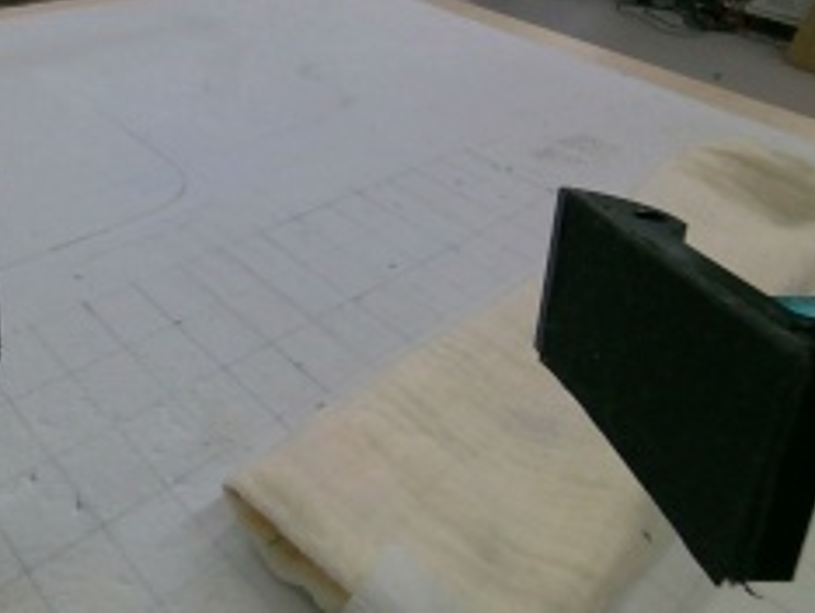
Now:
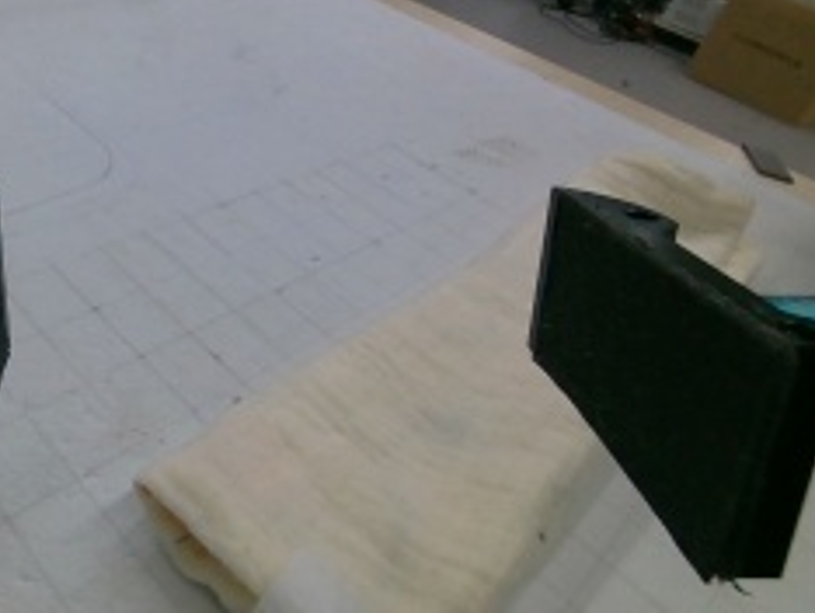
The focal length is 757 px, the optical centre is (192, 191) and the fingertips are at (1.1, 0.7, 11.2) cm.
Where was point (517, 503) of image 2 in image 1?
[617, 500]
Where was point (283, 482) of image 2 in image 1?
[371, 482]
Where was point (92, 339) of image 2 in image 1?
[175, 352]
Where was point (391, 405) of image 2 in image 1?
[478, 406]
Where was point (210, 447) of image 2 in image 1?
[296, 451]
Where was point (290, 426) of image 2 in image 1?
[376, 429]
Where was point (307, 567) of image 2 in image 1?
[400, 564]
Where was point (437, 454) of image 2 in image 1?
[528, 453]
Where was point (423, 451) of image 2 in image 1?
[514, 450]
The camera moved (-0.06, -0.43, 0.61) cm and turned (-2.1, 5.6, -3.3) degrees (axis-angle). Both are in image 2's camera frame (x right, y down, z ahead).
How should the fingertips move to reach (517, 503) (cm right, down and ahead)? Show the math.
In image 1: (617, 500)
Lens distortion: small
With the camera's turn undone = (617, 500) rotated by (2.1, -5.6, 3.3) degrees = (503, 475)
Disparity in y = 475 − 503 = -28 px
Pixels from centre = 475 − 191 = 284 px
Depth = (focal length × move down − pixels from centre × move ahead) ÷ disparity = (757 × (-0.43) − 284 × 0.61) ÷ (-28) = (-325.51 − 173.24) ÷ (-28) = -498.75 ÷ (-28) = 17.8 cm
Right of the camera = (x − centre x) × depth ÷ focal length = (517 − 192) × 17.8 ÷ 757 = 7.6 cm
Down from the camera = (y − centre y) × depth ÷ focal length = (503 − 191) × 17.8 ÷ 757 = 7.3 cm
Offset = (right, down, depth) − fingertips = (7.6, 7.3, 17.8) − (1.1, 0.7, 11.2) = (6.5, 6.6, 6.6) cm
Between the fingers? no
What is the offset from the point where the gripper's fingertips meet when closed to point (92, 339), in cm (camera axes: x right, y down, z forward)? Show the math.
In image 1: (175, 352)
Lens distortion: small
With the camera's turn undone = (175, 352) rotated by (2.1, -5.6, 3.3) degrees = (93, 321)
Disparity in y = 321 − 339 = -18 px
Pixels from centre = 321 − 191 = 130 px
Depth = (focal length × move down − pixels from centre × move ahead) ÷ disparity = (757 × (-0.43) − 130 × 0.61) ÷ (-18) = (-325.51 − 79.3) ÷ (-18) = -404.81 ÷ (-18) = 22.5 cm
Right of the camera = (x − centre x) × depth ÷ focal length = (92 − 192) × 22.5 ÷ 757 = -3.0 cm
Down from the camera = (y − centre y) × depth ÷ focal length = (339 − 191) × 22.5 ÷ 757 = 4.4 cm
Offset = (right, down, depth) − fingertips = (-3.0, 4.4, 22.5) − (1.1, 0.7, 11.2) = (-4.1, 3.7, 11.3) cm
Between the fingers? no
